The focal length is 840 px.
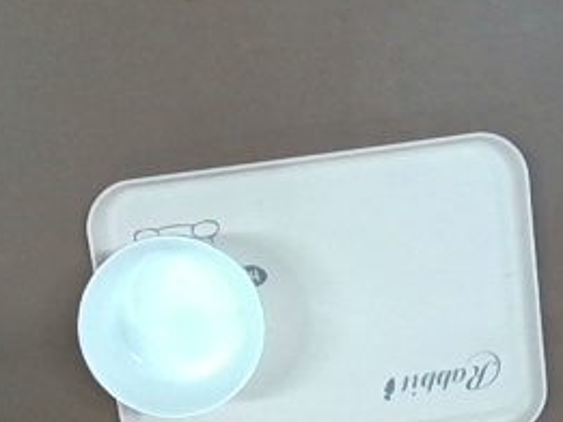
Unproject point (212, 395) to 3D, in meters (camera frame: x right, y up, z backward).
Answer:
(-0.046, -0.124, -0.552)

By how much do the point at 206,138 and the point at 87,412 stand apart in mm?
213

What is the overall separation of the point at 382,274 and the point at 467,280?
2.37 inches

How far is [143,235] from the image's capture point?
583 mm

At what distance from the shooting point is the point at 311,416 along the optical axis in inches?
23.41

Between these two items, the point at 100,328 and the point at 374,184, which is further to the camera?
the point at 374,184

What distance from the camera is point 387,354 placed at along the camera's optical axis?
59.3 cm

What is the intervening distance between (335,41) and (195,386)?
253 millimetres

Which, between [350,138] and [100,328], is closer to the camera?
[100,328]

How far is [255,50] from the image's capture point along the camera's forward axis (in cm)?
57.8

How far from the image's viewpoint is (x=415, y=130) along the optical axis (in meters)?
0.584

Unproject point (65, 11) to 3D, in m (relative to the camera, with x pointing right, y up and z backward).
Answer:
(-0.144, 0.132, -0.573)

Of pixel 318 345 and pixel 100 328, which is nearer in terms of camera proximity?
pixel 100 328

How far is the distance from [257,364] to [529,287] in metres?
0.201

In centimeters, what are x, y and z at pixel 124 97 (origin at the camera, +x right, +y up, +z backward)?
(-10.7, 7.6, -57.8)

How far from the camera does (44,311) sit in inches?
23.08

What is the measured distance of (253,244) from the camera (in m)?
0.586

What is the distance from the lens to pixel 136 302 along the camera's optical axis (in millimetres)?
571

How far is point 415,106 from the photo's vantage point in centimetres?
58.3

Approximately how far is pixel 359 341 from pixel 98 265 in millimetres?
191

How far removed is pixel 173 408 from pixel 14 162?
0.201 meters
